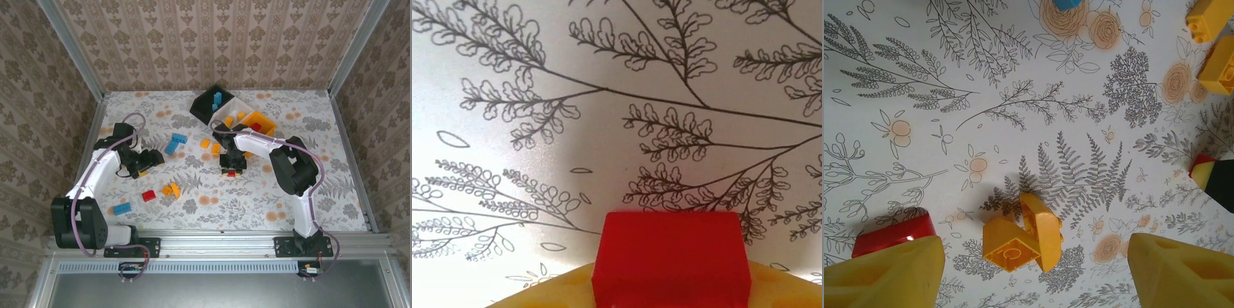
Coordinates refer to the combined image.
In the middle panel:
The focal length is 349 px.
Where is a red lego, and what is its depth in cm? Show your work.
Location: (670, 258)
Edges: (593, 286), (750, 286)
Size in pixels = 750 - 593 = 157 px
True size ~ 3.3 cm
Depth = focal length * true size / size in pixels = 349 * 3.3 / 157 = 7.3 cm
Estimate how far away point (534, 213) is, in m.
0.088
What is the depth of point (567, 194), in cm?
8.4
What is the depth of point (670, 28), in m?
0.063
